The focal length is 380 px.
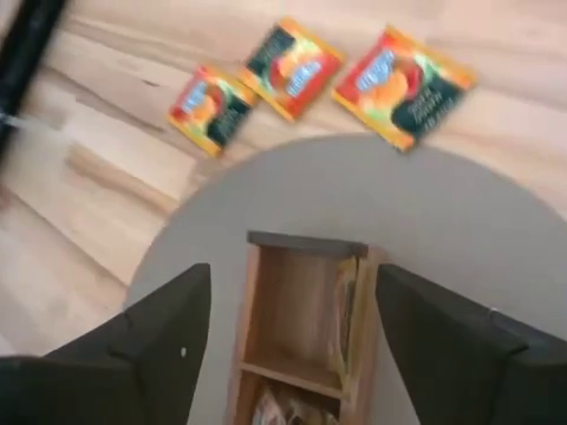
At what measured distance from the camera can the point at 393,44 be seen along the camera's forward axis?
0.919 ft

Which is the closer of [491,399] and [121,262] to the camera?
[491,399]

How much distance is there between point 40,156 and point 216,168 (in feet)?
0.84

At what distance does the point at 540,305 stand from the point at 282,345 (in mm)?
154

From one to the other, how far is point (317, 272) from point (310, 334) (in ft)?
0.14

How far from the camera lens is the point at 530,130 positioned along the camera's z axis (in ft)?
0.78

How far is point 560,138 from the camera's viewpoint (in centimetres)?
23.1

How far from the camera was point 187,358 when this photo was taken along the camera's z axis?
0.08 meters

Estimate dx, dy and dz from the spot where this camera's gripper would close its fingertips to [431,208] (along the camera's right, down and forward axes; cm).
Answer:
(9.1, -2.2, 14.3)

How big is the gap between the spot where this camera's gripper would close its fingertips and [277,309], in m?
0.16

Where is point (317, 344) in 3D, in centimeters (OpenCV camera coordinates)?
(2.2, 8.9, 25.8)

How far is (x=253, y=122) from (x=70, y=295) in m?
0.26

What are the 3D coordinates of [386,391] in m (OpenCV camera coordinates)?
(0.065, 0.113, 0.243)

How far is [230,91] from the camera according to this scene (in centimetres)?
33.5

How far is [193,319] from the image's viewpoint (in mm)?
84

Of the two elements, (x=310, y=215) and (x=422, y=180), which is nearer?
(x=422, y=180)

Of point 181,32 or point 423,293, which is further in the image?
point 181,32

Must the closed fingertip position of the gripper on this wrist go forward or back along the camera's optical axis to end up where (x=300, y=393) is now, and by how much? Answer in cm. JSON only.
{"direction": "forward", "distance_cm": 10.4}

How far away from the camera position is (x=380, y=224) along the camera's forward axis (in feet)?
0.87

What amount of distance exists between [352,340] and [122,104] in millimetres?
335

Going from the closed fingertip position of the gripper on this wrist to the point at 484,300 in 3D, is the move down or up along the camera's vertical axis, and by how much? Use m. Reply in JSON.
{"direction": "down", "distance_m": 0.033}

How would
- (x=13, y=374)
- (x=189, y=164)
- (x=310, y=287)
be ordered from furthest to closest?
(x=189, y=164), (x=310, y=287), (x=13, y=374)

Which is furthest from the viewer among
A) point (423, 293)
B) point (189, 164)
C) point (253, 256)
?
point (189, 164)

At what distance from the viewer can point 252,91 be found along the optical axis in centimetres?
32.6

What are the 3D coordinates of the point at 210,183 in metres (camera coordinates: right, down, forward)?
(-0.063, -0.025, 0.328)

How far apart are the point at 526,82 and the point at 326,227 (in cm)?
15.4

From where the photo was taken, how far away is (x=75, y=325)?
36.4 cm
